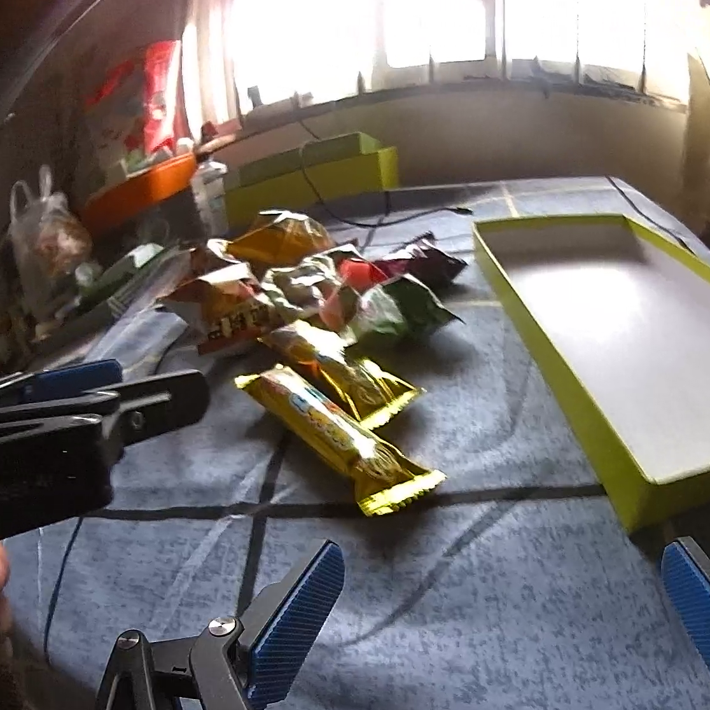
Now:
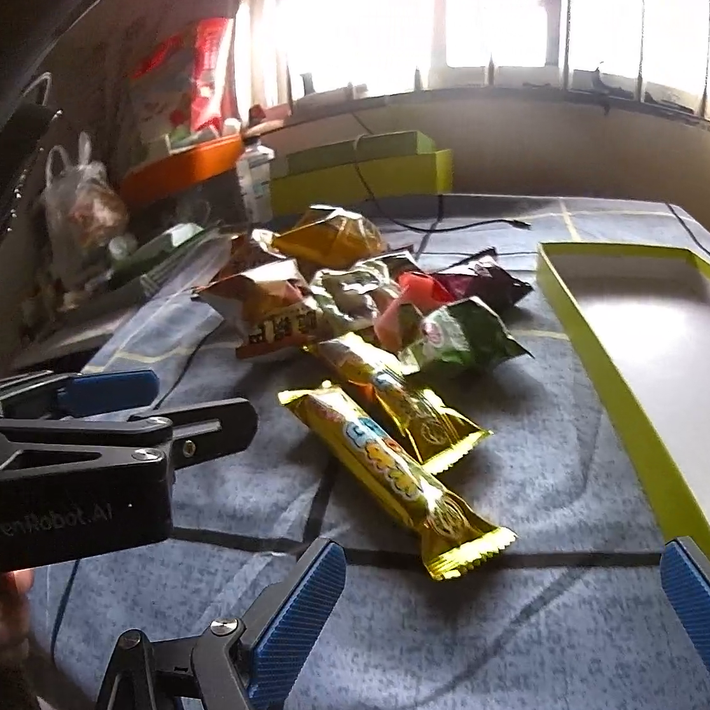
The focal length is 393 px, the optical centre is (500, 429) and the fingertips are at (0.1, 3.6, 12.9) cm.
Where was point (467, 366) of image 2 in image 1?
[402, 335]
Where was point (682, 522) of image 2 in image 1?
[609, 455]
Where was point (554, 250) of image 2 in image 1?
[487, 229]
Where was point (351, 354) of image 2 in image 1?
[298, 337]
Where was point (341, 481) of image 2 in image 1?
[292, 449]
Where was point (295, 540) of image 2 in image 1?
[252, 502]
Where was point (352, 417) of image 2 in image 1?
[297, 389]
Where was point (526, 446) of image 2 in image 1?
[458, 400]
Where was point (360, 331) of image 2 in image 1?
[307, 318]
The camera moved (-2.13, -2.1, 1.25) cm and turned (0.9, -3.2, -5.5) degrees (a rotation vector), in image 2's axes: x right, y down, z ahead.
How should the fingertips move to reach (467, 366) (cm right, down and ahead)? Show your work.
Same point in image 1: (402, 335)
Lens distortion: too large to triangulate
Depth ~ 20.5 cm
Right of the camera = (x - centre x) * depth / focal length = (467 - 500) * 20.5 / 393 = -1.7 cm
Down from the camera = (y - centre y) * depth / focal length = (366 - 429) * 20.5 / 393 = -3.3 cm
Offset = (right, down, depth) - fingertips = (-1.7, -3.3, 20.5) - (0.1, 3.6, 12.9) = (-1.8, -6.9, 7.6) cm
Between the fingers? no
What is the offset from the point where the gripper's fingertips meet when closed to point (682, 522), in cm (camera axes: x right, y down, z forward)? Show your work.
Same point in image 1: (609, 455)
Lens distortion: too large to triangulate
Depth ~ 13.3 cm
Right of the camera ~ 6.8 cm
Down from the camera ~ 3.5 cm
Offset = (right, down, depth) - fingertips = (6.8, 3.5, 13.3) - (0.1, 3.6, 12.9) = (6.7, -0.1, 0.4) cm
Between the fingers? no
